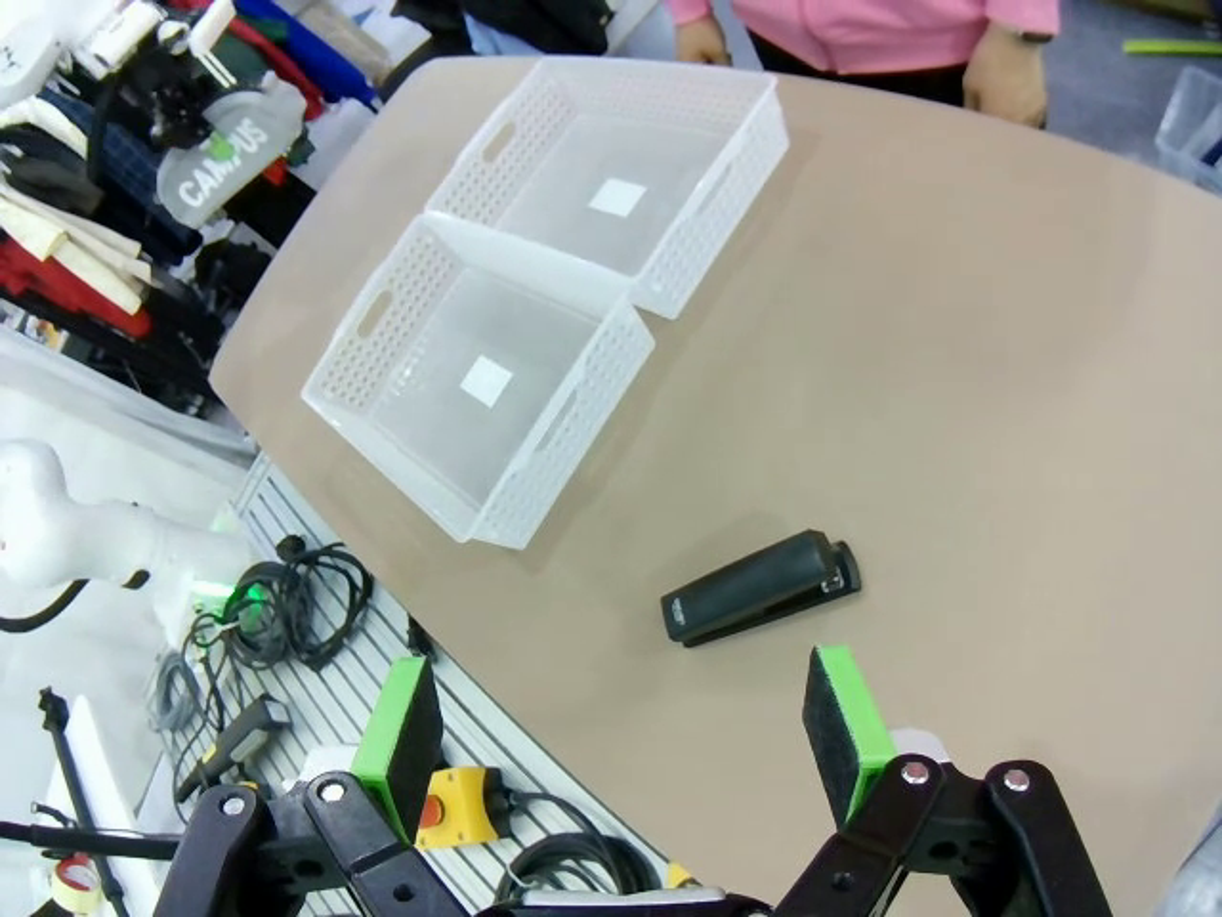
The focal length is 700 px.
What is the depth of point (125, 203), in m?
1.433
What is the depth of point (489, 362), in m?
0.614
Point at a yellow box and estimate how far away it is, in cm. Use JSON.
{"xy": [451, 809], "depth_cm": 57.4}
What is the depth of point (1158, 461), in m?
0.329
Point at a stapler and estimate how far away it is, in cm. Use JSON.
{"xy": [758, 589], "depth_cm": 38.3}
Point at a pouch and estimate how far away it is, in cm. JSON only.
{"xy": [228, 159], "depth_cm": 62.6}
